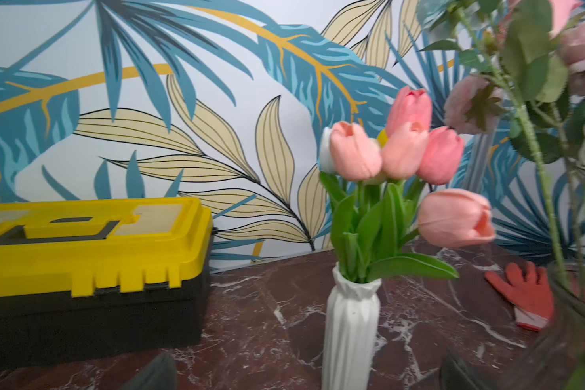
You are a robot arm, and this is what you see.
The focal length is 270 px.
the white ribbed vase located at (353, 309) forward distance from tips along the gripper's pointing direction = 5.7 inches
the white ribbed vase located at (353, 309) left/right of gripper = right
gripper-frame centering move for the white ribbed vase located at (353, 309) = 2.0 inches right, 5.0 inches down
